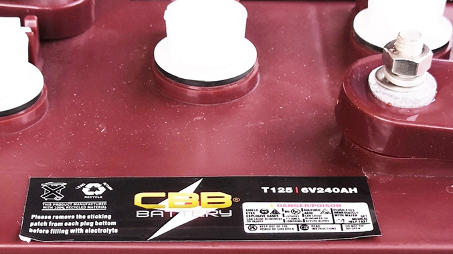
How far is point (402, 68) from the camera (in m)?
0.310
